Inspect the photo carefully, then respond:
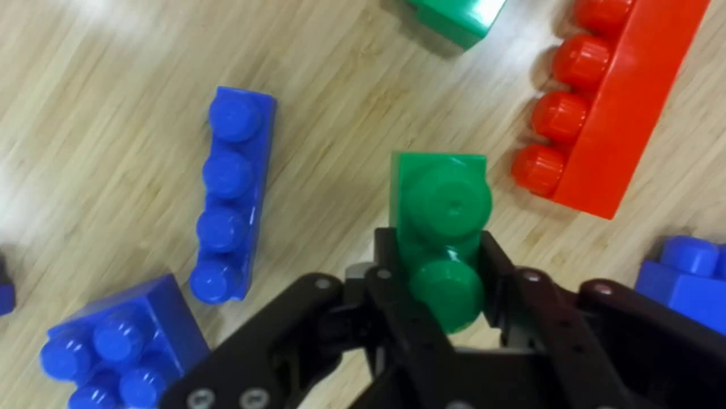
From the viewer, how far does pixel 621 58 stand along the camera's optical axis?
22.5 centimetres

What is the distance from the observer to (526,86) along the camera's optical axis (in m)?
0.256

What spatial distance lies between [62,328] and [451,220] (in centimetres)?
23.2

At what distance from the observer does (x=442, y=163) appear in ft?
0.481

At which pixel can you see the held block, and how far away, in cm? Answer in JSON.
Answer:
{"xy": [445, 207], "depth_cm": 13.8}

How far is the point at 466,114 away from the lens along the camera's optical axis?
0.258m

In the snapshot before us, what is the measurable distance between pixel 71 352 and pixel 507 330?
222 mm

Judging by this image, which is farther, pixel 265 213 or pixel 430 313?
pixel 265 213

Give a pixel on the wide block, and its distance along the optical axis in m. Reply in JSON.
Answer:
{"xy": [128, 343], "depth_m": 0.220}

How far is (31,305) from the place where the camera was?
27.3 cm

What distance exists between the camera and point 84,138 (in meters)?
0.254

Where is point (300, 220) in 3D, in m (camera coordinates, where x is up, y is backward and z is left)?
(-0.009, -0.267, 0.040)

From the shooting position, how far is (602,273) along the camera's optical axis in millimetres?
283

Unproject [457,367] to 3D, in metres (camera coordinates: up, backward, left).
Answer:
(-0.031, -0.080, -0.018)

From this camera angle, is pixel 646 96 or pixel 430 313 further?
pixel 646 96

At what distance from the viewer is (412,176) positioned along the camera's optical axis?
0.150 meters

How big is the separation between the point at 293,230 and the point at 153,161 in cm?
9.6

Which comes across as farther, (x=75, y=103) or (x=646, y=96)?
(x=75, y=103)

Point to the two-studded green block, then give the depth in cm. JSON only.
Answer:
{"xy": [445, 233], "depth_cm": 13.9}

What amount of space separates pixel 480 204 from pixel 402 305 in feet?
0.169
